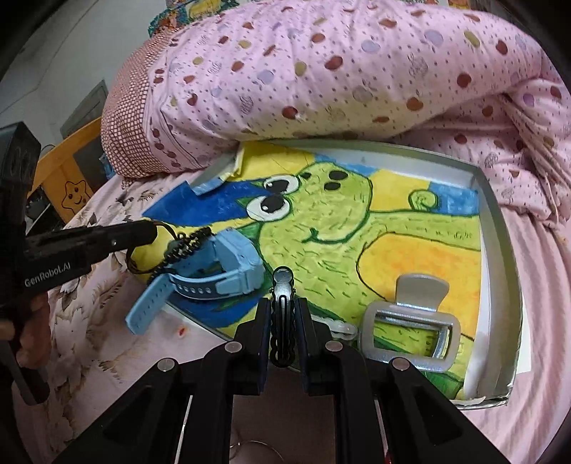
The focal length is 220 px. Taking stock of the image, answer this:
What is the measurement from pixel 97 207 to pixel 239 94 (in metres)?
0.419

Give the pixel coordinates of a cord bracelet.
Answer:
(143, 261)

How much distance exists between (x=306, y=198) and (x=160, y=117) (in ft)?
0.817

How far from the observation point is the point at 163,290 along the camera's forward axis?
0.467ft

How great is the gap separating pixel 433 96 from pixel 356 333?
0.765 feet

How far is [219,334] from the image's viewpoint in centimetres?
15.5

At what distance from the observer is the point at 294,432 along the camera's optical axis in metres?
0.100

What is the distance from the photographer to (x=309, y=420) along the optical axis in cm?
10.3

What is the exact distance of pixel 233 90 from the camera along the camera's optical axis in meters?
0.212

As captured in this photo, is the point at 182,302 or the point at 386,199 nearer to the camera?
the point at 182,302

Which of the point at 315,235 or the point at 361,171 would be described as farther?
the point at 361,171

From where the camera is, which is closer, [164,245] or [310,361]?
[310,361]

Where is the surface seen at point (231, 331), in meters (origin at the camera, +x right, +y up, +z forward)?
(-0.038, -0.062, 0.154)

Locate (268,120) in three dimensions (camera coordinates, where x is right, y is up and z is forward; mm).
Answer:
(-15, 151, 228)

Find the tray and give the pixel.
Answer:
(496, 228)

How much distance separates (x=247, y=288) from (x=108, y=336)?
17.6cm

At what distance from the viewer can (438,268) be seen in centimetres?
14.8

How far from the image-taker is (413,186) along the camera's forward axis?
21.2 centimetres

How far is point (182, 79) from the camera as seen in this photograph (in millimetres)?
224

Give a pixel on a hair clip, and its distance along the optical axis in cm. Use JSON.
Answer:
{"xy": [283, 314], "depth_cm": 11.6}
